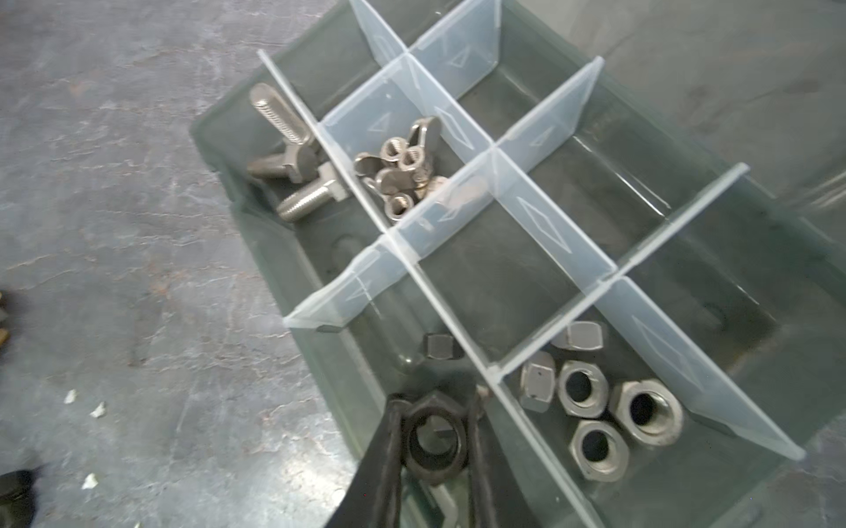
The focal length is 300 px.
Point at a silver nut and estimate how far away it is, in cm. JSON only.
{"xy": [644, 405], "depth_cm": 13.9}
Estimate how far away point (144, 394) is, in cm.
20.7
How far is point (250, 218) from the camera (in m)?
0.176
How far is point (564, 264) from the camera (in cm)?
16.5
